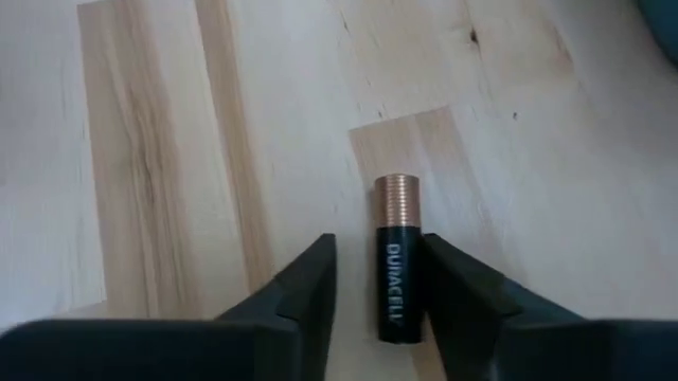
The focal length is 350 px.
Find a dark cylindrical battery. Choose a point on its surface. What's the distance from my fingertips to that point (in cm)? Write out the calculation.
Where the fingertips would meet: pixel (375, 251), depth ≈ 10.9 cm
Dark cylindrical battery: pixel (396, 186), depth ≈ 9.4 cm
Ahead = object depth - fingertip depth = 9.4 - 10.9 = -1.5 cm
Right of the fingertips ≈ 0.4 cm
Down from the fingertips ≈ -2.0 cm
Distance = √(ahead² + right² + down²) = √((-1.5)² + 0.4² + (-2.0)²) = 2.5 cm
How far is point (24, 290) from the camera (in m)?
0.093
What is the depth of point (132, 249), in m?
0.096
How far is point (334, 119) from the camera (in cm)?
10.6
